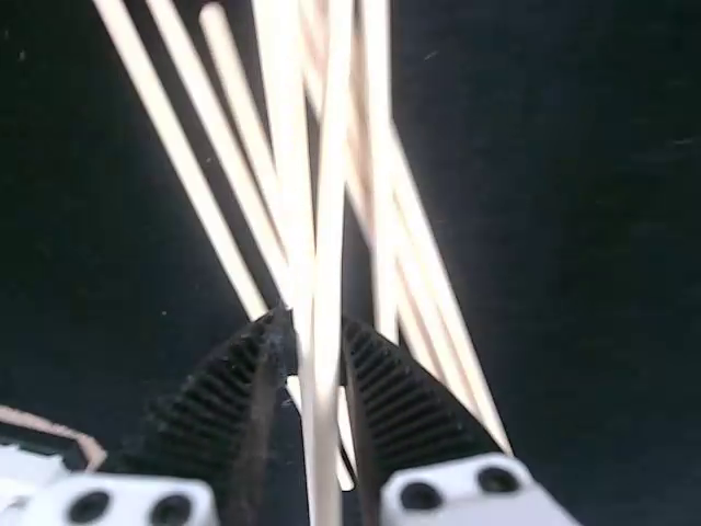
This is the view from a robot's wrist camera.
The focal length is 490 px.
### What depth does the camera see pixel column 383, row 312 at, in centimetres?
15.5cm.

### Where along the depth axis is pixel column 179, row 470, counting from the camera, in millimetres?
82mm.

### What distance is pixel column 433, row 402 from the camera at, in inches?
3.9in.

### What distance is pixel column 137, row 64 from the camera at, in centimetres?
13.1cm.

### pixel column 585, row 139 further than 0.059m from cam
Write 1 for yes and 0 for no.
1

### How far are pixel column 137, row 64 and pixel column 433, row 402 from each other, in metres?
0.113m.

